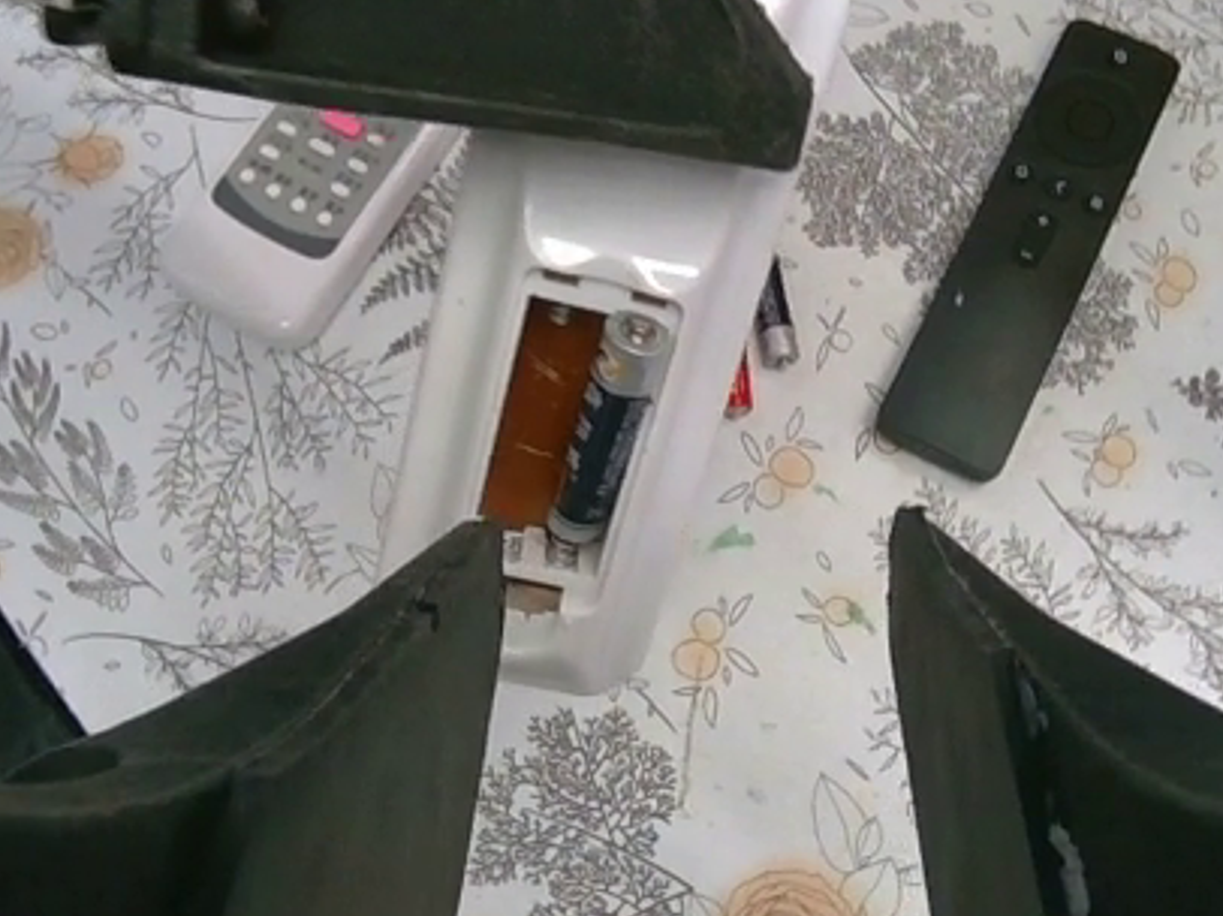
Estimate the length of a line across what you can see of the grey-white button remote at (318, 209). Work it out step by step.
Physical span ≈ 5.3 cm
Opposite edges: (237, 152), (375, 249)
Apparent span = √((375 − 237)² + (249 − 152)²) = 169 px
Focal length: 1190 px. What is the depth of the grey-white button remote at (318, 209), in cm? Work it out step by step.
Depth = focal length × physical span / apparent span = 1190 × 5.3 / 169 = 37.3 cm
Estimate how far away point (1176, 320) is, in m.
0.352
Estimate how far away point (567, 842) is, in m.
0.315
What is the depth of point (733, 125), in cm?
15.8
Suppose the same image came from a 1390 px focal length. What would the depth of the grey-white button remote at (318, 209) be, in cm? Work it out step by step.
Depth = focal length × physical span / apparent span = 1390 × 5.3 / 169 = 43.6 cm
